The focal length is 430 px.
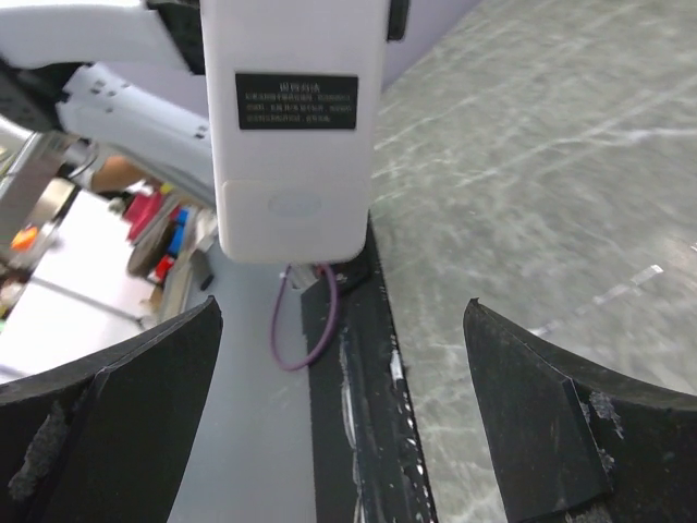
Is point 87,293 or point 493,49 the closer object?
point 493,49

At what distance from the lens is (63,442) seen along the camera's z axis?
71 millimetres

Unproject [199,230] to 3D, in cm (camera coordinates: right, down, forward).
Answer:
(-35.6, -6.5, 97.2)

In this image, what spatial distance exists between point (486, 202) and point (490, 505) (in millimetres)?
263

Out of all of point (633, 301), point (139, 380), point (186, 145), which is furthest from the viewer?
point (186, 145)

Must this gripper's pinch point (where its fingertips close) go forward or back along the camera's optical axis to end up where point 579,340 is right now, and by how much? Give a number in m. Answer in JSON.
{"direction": "forward", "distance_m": 0.147}

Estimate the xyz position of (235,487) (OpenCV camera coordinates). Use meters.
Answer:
(-0.134, 0.254, 0.473)

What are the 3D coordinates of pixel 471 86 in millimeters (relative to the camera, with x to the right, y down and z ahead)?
(143, -215, 532)

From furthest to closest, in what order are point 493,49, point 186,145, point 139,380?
point 493,49 > point 186,145 > point 139,380

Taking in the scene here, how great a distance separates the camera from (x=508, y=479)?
10.8 centimetres

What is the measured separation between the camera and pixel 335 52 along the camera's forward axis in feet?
0.40

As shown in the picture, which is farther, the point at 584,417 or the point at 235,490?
the point at 235,490

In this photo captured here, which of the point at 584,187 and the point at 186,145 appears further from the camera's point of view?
the point at 186,145

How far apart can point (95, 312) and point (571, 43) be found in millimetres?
2605

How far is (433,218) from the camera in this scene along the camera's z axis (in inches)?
18.27

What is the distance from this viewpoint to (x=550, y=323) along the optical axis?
0.32 m

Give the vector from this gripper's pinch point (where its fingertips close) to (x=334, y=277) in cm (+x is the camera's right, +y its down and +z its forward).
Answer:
(-2.1, 0.3, 36.5)

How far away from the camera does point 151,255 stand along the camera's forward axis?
184.7 centimetres

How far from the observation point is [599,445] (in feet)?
0.22

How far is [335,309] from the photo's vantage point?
1.603 ft

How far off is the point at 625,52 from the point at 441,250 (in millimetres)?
246

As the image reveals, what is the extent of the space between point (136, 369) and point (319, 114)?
87 millimetres

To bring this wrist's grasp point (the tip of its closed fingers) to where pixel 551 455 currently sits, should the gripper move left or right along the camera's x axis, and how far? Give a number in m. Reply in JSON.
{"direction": "right", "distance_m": 0.044}

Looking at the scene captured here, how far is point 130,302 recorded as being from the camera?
250.9cm

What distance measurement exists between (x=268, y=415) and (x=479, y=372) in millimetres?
412

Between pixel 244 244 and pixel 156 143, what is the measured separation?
341mm

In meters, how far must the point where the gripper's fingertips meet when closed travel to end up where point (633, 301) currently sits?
0.23
